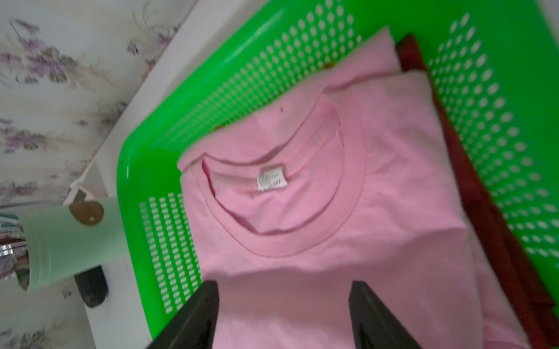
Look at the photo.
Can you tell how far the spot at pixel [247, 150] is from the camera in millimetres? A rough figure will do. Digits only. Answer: 231
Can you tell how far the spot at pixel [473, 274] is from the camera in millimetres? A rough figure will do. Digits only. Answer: 132
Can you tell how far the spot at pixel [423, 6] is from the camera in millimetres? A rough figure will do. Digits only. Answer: 136
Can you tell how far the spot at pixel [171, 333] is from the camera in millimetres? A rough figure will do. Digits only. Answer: 70
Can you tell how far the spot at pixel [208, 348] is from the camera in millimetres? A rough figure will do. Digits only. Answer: 87
